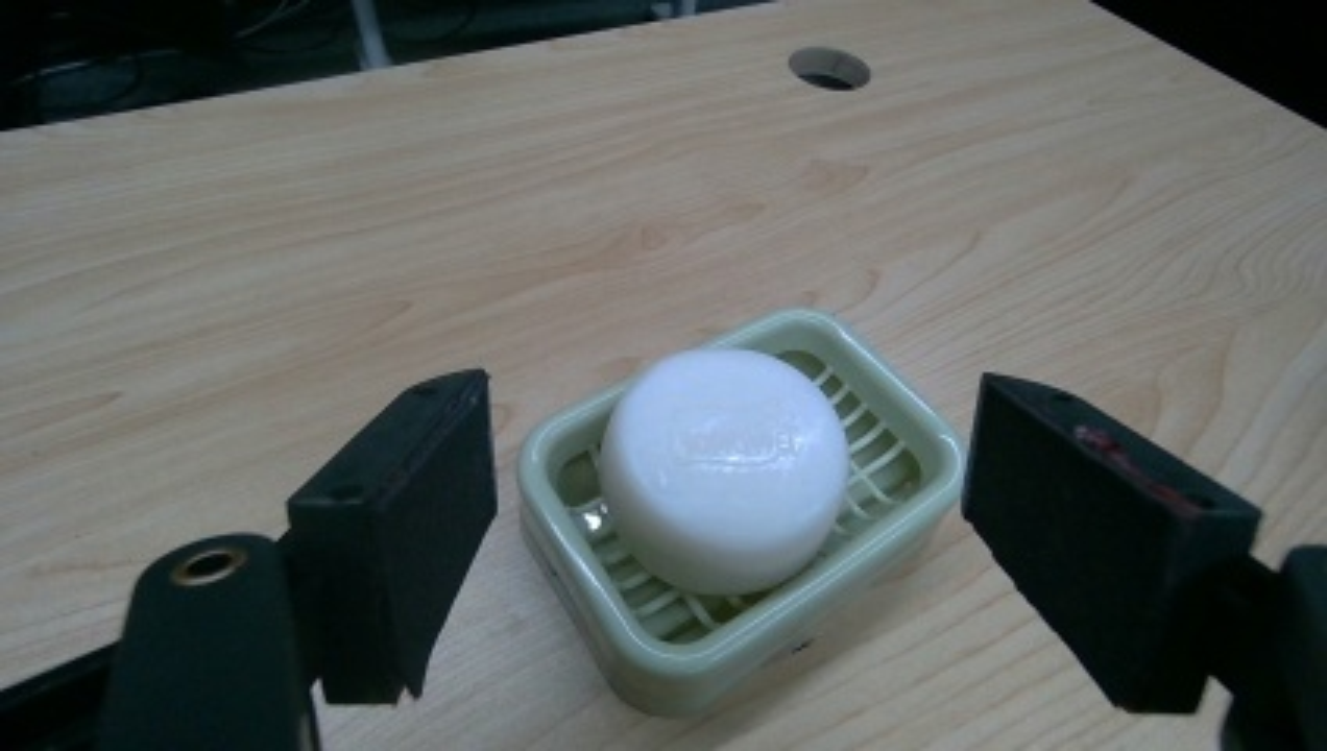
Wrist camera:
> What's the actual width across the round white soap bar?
about 6.3 centimetres
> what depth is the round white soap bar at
about 17.4 centimetres
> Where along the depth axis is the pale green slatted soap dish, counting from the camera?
about 17.5 centimetres
